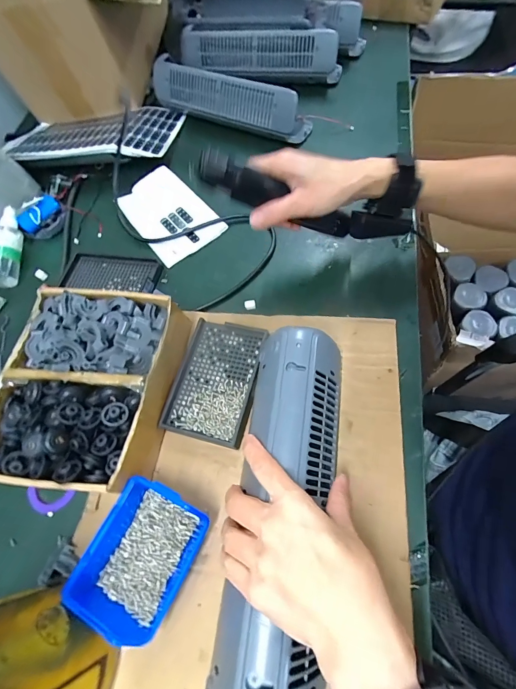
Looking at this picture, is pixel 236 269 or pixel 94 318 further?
pixel 236 269

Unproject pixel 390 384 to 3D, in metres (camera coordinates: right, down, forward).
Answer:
(0.146, 0.044, 0.353)

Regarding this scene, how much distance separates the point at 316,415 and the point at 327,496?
6.8cm

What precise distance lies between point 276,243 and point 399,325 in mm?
202

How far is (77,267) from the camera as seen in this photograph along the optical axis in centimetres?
49.9

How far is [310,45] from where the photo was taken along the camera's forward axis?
55.6 cm

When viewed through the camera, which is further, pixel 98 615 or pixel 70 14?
pixel 70 14

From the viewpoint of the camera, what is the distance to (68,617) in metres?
0.283

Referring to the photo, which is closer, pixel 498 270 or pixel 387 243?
pixel 387 243

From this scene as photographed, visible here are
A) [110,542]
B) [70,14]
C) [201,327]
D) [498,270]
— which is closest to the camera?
[110,542]

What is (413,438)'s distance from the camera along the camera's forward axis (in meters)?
0.332

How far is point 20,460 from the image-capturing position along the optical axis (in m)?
0.328

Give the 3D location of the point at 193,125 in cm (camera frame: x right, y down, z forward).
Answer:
(-11.8, -41.0, 61.5)

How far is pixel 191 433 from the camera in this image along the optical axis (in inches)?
14.17

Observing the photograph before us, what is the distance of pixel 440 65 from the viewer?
3.523 ft

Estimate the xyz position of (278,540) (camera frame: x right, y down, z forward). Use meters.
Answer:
(0.015, 0.130, 0.221)

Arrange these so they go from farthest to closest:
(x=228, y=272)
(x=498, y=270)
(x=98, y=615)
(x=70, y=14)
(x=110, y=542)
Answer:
(x=498, y=270), (x=70, y=14), (x=228, y=272), (x=110, y=542), (x=98, y=615)

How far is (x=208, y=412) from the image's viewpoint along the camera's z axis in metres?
0.366

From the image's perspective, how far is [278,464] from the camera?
261 mm

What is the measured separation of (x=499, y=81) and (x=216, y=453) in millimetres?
1154

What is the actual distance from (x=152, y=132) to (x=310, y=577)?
26.64 inches

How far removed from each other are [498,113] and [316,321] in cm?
100.8

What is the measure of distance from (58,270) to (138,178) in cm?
19.4
